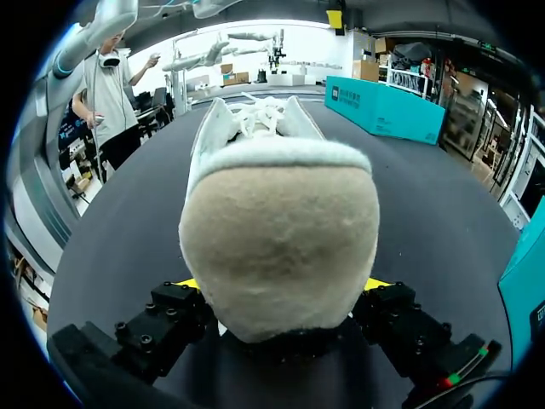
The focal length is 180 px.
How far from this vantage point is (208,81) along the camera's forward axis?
3.16 metres

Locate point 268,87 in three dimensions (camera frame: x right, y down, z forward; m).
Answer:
(-0.156, -1.207, 1.460)

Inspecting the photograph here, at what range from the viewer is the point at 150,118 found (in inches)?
49.30

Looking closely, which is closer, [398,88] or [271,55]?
[271,55]

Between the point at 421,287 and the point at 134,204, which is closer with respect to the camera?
the point at 421,287

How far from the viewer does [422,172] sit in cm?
26.6

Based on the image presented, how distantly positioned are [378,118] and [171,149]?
50.3 cm

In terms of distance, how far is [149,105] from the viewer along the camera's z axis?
2.85 metres

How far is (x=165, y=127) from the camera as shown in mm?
530

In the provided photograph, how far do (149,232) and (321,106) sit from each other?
0.70 metres

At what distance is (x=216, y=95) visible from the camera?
3.840ft

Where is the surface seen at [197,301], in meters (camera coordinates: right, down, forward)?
(-0.042, 0.045, 0.072)

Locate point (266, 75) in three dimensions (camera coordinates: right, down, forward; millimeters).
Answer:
(-382, -2785, 2930)

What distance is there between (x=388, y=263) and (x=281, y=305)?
0.13 m

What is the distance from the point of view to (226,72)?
3.08m

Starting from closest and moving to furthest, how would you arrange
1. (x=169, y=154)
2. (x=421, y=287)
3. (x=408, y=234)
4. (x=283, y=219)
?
(x=283, y=219) < (x=421, y=287) < (x=408, y=234) < (x=169, y=154)

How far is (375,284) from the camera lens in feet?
0.27

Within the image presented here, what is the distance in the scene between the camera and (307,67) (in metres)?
2.99

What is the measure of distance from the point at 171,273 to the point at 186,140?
36.4cm

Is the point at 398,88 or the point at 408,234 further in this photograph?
the point at 398,88

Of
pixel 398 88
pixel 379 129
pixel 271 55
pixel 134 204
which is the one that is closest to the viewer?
pixel 134 204

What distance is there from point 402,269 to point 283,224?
147 mm

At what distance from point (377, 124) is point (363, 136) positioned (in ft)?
0.20
